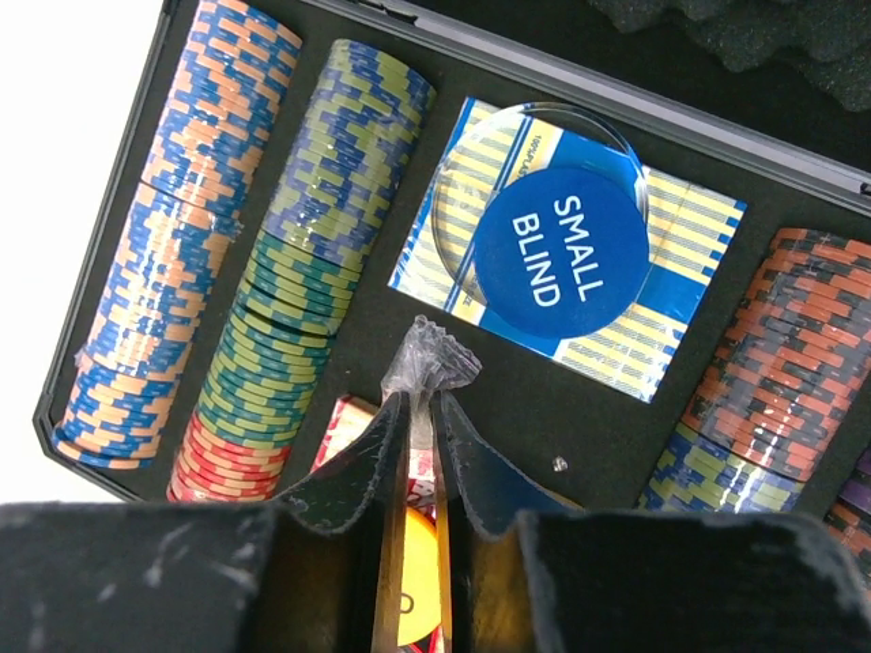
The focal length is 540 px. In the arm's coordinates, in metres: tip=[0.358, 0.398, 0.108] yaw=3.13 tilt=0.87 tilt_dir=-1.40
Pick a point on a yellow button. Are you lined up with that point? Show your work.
Yellow button: at (422, 606)
Going straight down, the gripper lands at: (444, 387)
Error right in the picture ≈ -0.003 m
Error up in the picture ≈ -0.067 m
Picture right, in the arm's axes = (cos(yaw), sin(yaw)) = (cos(3.13), sin(3.13)) = (-1.000, 0.012)
Picture up, in the arm's axes = (-sin(yaw), cos(yaw)) = (-0.012, -1.000)
Move = error right × picture right + error up × picture up = -0.003 × (-1.000, 0.012) + (-0.067) × (-0.012, -1.000) = (0.004, 0.067) m
Goal = tip + move = (0.358, 0.398) + (0.004, 0.067) = (0.362, 0.465) m
Length of the move = √(0.004² + 0.067²) = 0.067 m
Lined up (within 0.02 m)? 0.067 ≥ 0.02, so no
